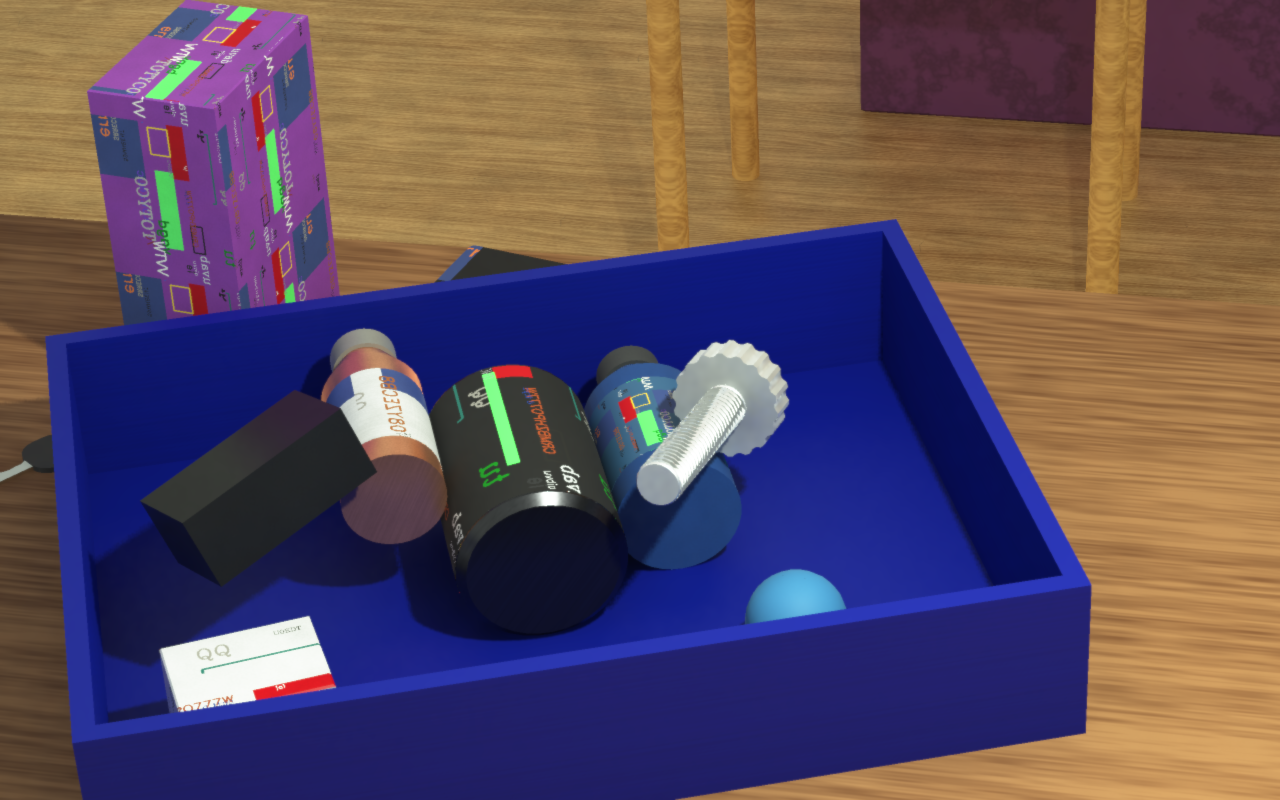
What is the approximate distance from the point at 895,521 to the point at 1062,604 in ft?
0.571

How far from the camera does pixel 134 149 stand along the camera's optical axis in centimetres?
144.2

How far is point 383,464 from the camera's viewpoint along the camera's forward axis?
1.333m

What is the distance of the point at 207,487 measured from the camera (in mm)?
1297

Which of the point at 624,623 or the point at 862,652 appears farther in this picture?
the point at 624,623

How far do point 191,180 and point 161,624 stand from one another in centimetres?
20.9

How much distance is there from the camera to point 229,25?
4.861ft

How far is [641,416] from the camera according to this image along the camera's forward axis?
1393 mm

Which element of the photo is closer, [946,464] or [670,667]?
[670,667]

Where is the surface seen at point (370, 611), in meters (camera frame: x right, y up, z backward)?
(-0.117, -0.092, -1.373)

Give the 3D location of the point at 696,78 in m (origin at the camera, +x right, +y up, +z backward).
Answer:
(0.061, 0.345, -3.388)

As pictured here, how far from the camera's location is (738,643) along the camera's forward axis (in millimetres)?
1227

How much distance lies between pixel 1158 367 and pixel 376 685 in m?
0.478

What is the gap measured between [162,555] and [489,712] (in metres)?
0.254

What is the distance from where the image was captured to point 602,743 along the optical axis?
1241 millimetres

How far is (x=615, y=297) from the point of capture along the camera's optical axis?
147.6cm

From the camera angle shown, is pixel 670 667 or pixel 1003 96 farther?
pixel 1003 96
